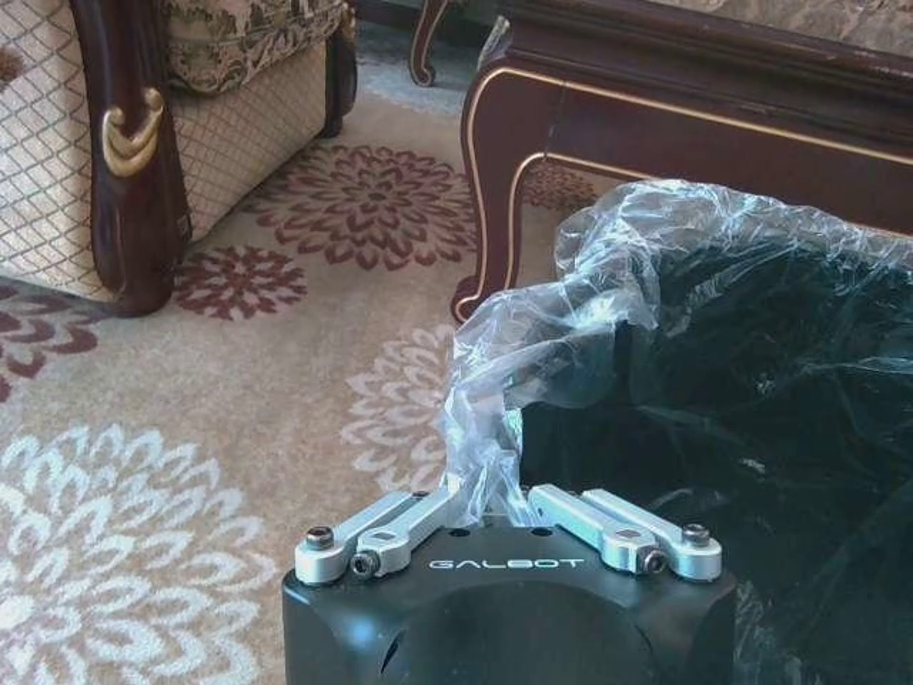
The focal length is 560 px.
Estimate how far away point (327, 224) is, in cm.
111.9
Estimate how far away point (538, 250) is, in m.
1.172
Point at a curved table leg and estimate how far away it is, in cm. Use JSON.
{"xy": [495, 157], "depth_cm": 76.1}
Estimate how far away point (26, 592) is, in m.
0.527
